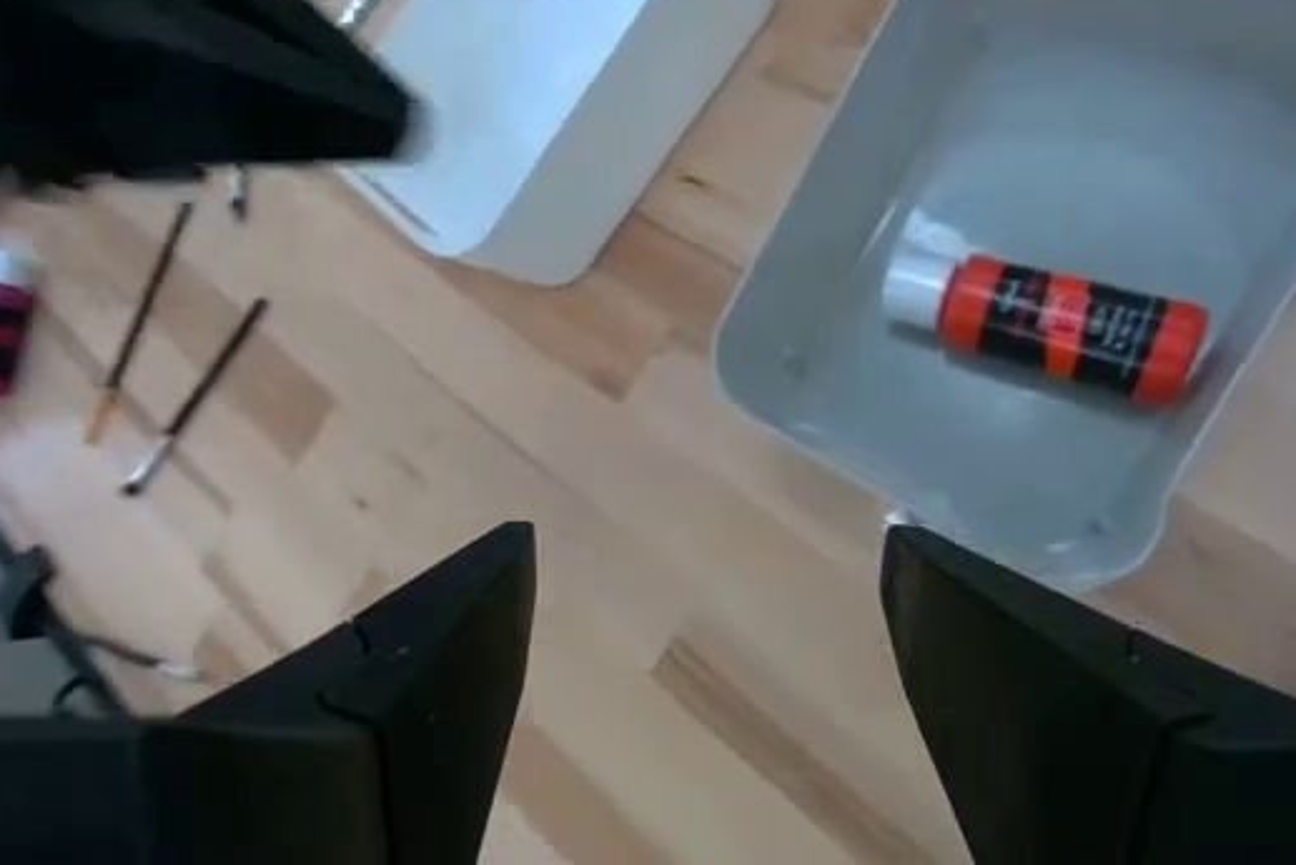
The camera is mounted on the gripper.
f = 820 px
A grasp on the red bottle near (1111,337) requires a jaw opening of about 3.2 cm.
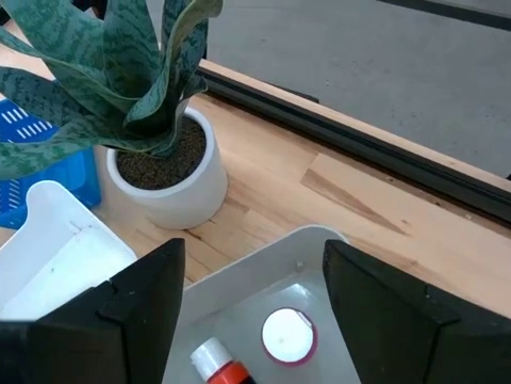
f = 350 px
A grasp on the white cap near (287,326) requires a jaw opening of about 2.6 cm.
